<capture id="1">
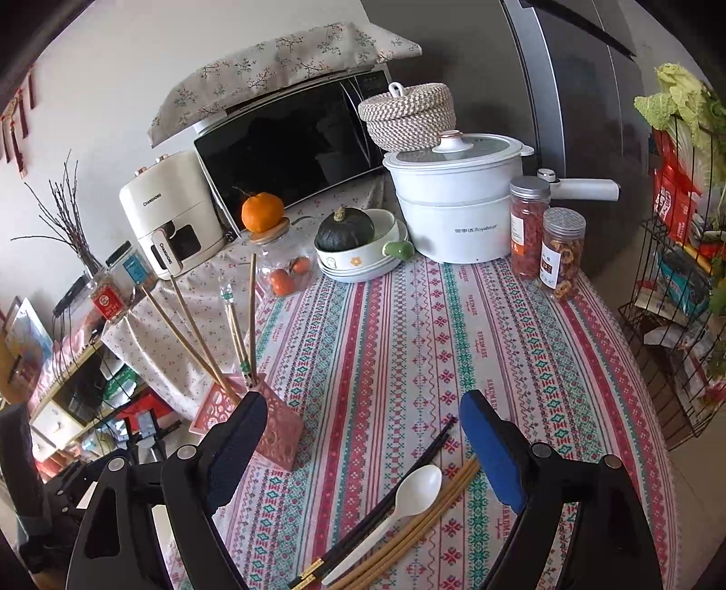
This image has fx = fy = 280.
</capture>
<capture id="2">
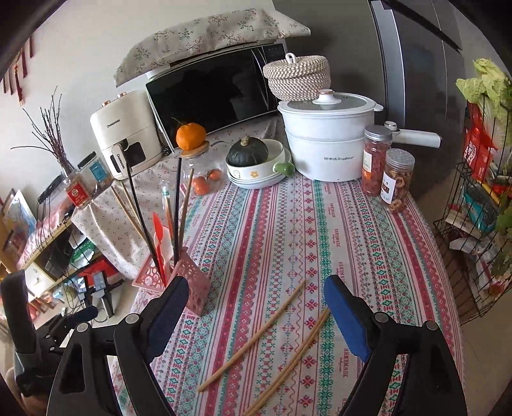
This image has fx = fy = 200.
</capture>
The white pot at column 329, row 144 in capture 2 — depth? about 35.2 cm
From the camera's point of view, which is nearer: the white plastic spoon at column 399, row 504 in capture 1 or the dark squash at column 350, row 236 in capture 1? the white plastic spoon
